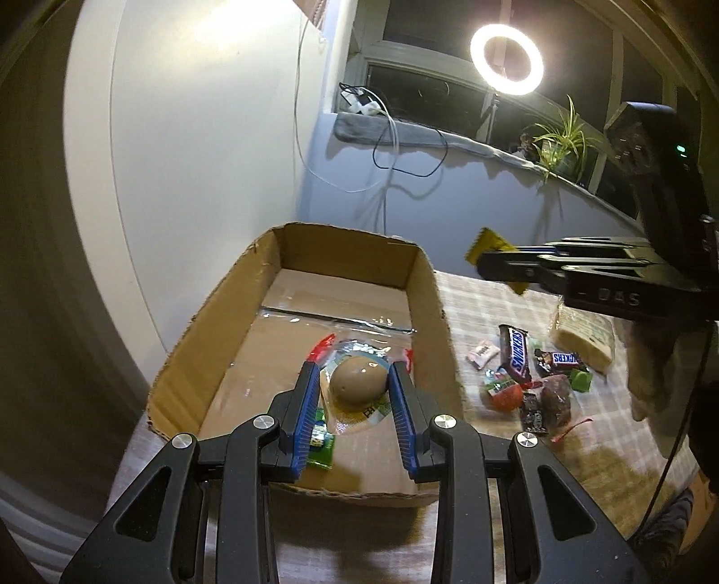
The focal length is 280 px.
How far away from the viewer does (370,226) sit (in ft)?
2.502

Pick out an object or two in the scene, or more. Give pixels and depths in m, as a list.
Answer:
- checked tablecloth (477,297): 0.348 m
- cardboard box (432,306): 0.233 m
- dark bagged snack (555,400): 0.185 m
- packaged brown egg (360,380): 0.113 m
- small pink sweet (482,353): 0.260 m
- red-and-white chocolate egg (506,393): 0.208 m

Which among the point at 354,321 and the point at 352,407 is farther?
the point at 354,321

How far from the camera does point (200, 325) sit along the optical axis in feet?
0.540

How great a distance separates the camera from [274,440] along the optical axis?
7.4cm

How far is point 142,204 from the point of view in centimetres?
14.4

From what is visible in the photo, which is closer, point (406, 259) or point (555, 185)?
point (406, 259)

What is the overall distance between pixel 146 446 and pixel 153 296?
117mm

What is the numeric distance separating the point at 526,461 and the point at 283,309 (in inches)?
9.57

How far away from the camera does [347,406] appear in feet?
0.371

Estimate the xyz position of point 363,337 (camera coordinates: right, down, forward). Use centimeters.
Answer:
(0.8, 3.6, 25.6)

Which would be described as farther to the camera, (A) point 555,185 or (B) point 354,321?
(A) point 555,185

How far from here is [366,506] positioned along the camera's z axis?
0.450 feet

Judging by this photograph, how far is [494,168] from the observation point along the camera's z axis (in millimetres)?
625

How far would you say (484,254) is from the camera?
0.158m

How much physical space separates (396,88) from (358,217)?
3.047ft

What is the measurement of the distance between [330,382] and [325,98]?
71.4 centimetres

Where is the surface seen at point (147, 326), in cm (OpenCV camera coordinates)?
(-15.8, 2.1, 16.7)
